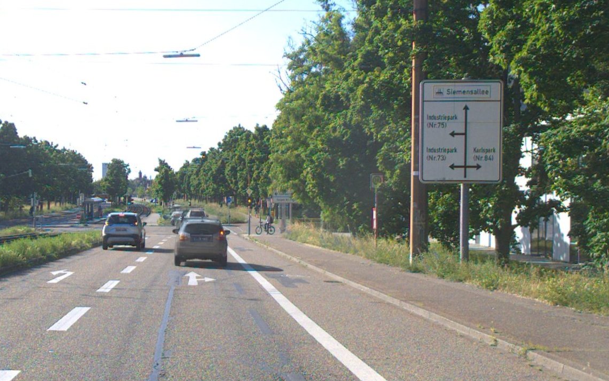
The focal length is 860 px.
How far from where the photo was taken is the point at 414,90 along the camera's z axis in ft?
86.8

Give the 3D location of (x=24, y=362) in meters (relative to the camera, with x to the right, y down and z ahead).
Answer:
(-2.82, 1.65, 8.48)

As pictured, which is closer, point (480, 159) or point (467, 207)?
point (480, 159)

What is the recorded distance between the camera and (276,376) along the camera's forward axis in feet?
26.8

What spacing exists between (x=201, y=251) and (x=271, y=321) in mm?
13731

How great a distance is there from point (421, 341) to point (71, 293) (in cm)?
790

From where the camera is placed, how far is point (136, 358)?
8956 mm

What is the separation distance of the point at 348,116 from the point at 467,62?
1124 centimetres

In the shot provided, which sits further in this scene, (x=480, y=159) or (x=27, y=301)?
(x=480, y=159)

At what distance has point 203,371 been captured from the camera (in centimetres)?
829

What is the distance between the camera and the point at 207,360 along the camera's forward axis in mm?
8853

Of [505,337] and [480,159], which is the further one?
[480,159]

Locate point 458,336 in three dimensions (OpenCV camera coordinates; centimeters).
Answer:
(204, 185, 1168)

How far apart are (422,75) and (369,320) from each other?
14.5 m

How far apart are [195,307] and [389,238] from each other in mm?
18075

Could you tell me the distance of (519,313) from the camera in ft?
45.5

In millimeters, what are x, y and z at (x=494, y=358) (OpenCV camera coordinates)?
(2107, 1778, 9793)

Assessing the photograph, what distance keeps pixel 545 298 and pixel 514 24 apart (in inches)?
221

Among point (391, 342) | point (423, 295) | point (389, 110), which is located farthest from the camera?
point (389, 110)

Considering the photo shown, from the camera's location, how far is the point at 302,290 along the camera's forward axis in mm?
18360

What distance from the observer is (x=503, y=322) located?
12.6 metres

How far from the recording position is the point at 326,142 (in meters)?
38.6

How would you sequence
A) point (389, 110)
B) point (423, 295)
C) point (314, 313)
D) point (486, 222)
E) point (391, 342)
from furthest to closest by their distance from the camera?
point (389, 110)
point (486, 222)
point (423, 295)
point (314, 313)
point (391, 342)
